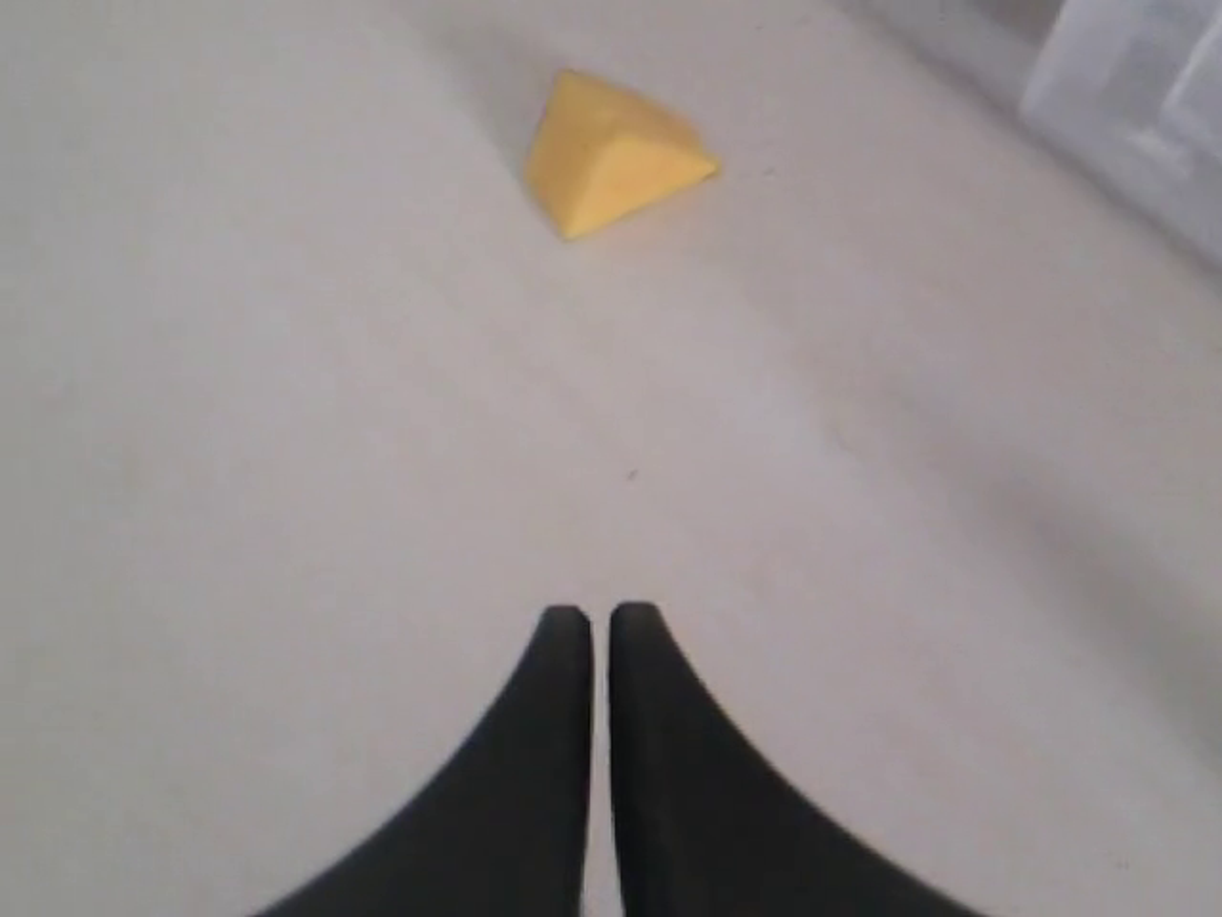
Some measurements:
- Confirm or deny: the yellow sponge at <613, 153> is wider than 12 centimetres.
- No
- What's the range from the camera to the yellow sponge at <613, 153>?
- About 31.3 centimetres
